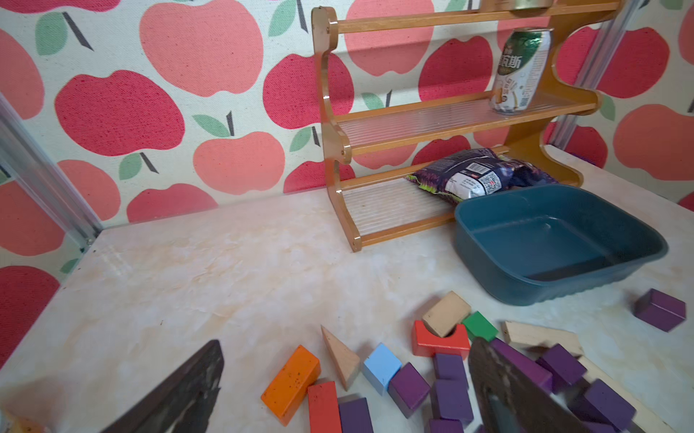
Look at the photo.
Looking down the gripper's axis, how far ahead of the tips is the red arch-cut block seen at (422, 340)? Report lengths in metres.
0.120

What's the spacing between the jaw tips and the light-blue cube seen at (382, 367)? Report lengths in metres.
0.193

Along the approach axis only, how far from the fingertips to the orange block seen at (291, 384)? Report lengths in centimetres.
8.3

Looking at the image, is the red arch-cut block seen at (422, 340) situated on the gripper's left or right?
right

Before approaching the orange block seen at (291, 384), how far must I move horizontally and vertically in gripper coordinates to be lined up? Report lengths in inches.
left 2.0, down 6.7

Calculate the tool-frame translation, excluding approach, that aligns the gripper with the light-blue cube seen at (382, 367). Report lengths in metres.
right 0.042, down 0.163

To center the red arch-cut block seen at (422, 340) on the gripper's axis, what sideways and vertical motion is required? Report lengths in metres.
right 0.089, down 0.157

